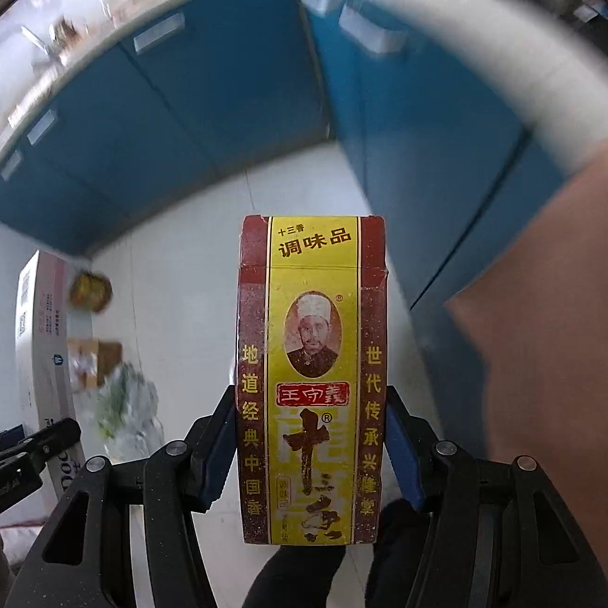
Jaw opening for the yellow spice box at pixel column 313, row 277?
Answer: 5.7cm or so.
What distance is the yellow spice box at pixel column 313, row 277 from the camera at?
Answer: Depth: 10.8cm.
